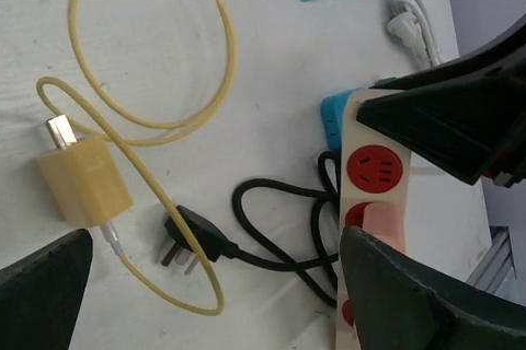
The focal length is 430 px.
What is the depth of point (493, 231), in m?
0.73
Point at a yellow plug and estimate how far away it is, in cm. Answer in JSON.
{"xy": [81, 172], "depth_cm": 20.9}
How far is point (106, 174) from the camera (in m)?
0.22
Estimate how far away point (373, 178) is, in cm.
29.0
